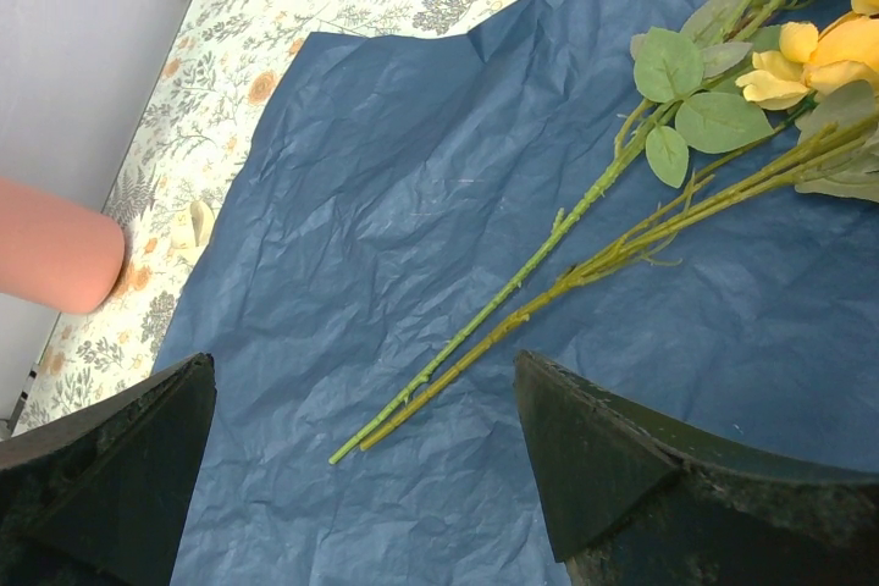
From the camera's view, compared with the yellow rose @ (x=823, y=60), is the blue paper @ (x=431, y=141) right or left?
left
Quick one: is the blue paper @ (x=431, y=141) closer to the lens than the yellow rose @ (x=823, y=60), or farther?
farther
